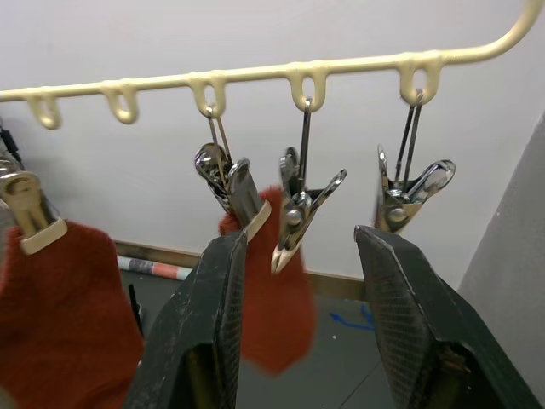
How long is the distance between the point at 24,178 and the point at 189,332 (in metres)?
0.172

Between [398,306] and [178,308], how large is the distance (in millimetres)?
48

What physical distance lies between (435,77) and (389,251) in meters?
0.143

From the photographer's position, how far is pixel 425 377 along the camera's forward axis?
0.064m

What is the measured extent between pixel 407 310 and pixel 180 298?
0.048 m

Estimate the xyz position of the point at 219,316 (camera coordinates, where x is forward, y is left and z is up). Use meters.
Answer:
(0.063, 0.010, -0.022)

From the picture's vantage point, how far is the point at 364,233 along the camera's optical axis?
0.333ft

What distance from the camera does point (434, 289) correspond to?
0.226ft

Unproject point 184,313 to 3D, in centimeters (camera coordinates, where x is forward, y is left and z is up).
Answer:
(6.5, 1.7, -2.2)

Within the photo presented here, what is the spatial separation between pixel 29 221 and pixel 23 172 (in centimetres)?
2.9

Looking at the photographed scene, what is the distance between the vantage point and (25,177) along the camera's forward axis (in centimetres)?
17.8

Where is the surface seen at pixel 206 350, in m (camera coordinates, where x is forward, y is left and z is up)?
(0.059, 0.012, -0.027)

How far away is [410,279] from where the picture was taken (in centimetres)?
7.1

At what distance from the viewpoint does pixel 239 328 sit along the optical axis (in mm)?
77

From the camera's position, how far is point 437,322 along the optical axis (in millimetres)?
62

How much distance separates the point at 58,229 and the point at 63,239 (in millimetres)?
11

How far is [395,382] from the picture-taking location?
7.6 centimetres

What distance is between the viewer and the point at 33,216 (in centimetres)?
18.6
